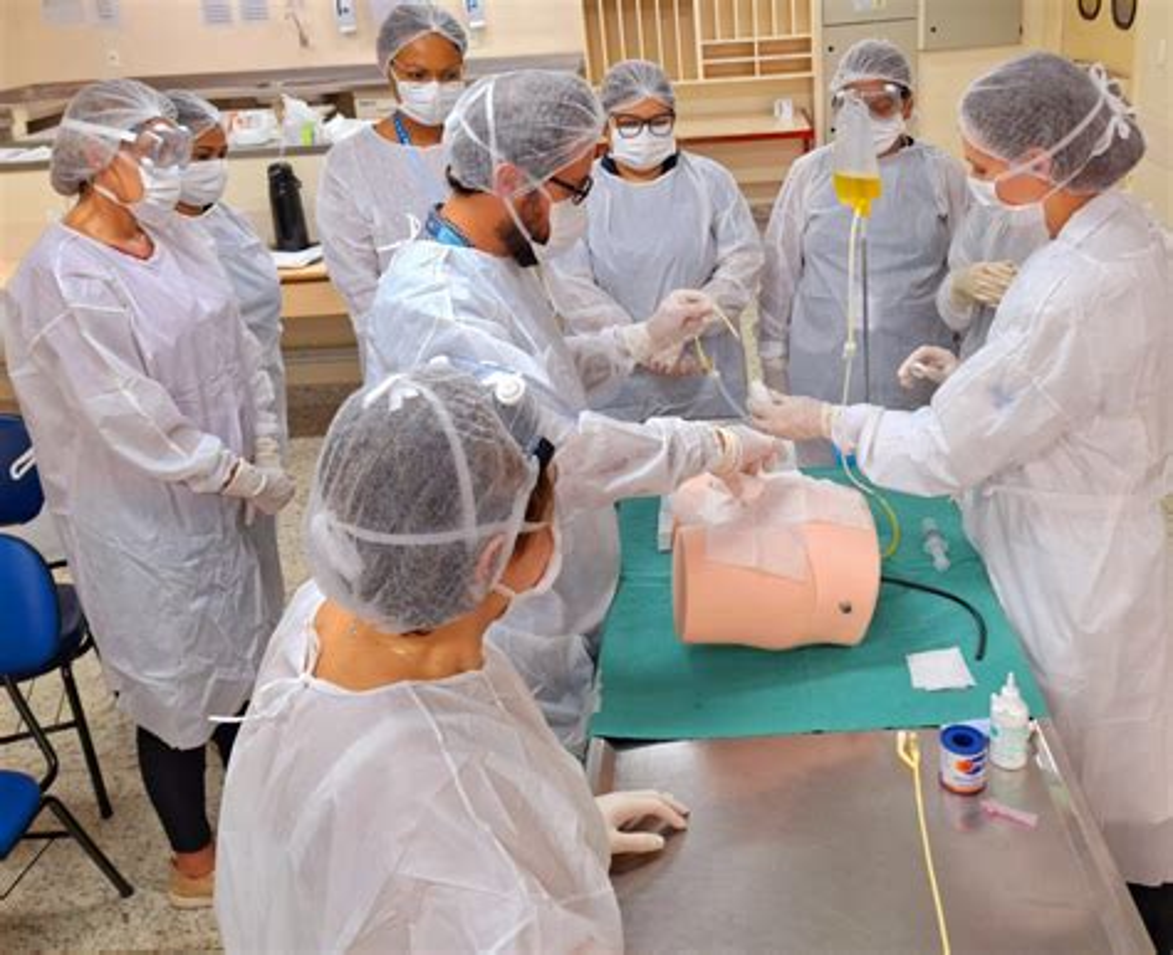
[request] Is the latex glove @ (634, 812) more than 6.5 cm in width?
[reply] yes
[request] Width of the pink object on table please. In centimeters, please. Round it. Reply in plain English.
[reply] About 32 cm, judging by the image.
[request] Planning a pinch grasp: is the plastic bottle @ (1008, 728) narrower than the 10 cm finger gap?
[reply] yes
